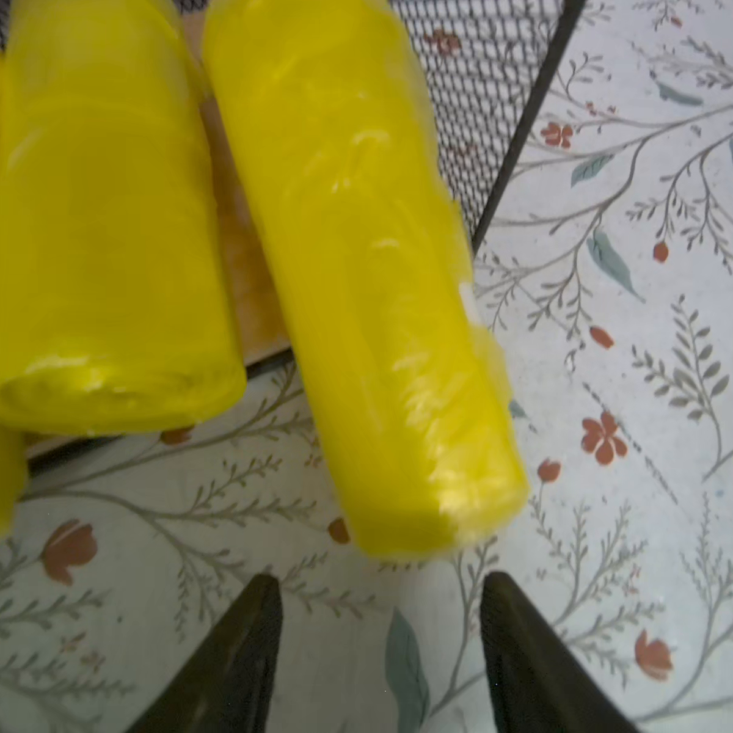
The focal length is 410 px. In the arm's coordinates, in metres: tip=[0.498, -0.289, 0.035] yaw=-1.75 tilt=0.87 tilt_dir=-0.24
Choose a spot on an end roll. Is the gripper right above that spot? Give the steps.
End roll: at (372, 284)
Spot straight below the gripper: (386, 587)
Error right in the image ≈ -0.006 m
Error up in the image ≈ 0.056 m
Image right, in the arm's axes = (cos(yaw), sin(yaw)) = (cos(-1.75), sin(-1.75)) = (-0.178, -0.984)
Image up, in the arm's axes = (-sin(yaw), cos(yaw)) = (0.984, -0.178)
Move = error right × image right + error up × image up = -0.006 × (-0.178, -0.984) + 0.056 × (0.984, -0.178) = (0.056, -0.004) m
New position = tip + move = (0.498, -0.289) + (0.056, -0.004) = (0.554, -0.293) m
Length of the move = √(0.056² + (-0.004)²) = 0.056 m
Lined up (within 0.02 m)? 0.056 ≥ 0.02, so no
